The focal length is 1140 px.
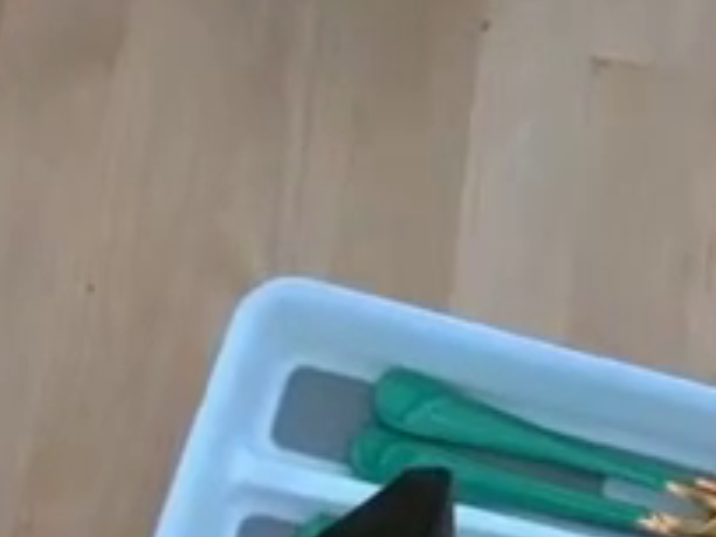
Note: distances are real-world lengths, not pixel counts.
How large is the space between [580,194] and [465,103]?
0.061 metres

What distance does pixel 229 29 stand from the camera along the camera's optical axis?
1.573ft

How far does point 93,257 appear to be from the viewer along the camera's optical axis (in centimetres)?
44.4

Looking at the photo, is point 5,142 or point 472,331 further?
point 5,142

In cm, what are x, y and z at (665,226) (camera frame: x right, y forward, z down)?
(12.6, 45.3, -1.7)

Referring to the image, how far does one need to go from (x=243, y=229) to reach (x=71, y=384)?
8.4cm

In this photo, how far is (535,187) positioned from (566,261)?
3.4 centimetres

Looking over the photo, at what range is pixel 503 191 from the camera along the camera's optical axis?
17.98 inches

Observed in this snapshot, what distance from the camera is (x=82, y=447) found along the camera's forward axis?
1.373ft

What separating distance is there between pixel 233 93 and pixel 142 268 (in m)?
0.081

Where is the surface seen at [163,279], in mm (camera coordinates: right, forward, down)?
(-70, 441, 5)

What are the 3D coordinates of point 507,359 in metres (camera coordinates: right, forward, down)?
(0.052, 0.387, 0.032)

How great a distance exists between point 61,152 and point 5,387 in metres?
0.093

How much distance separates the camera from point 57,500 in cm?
41.2

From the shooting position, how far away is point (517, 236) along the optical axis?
45.0 cm

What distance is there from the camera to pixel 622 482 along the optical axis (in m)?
0.408

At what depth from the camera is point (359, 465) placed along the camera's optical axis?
407mm

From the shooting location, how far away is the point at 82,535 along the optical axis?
0.408 m

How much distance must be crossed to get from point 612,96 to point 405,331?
15.5 centimetres
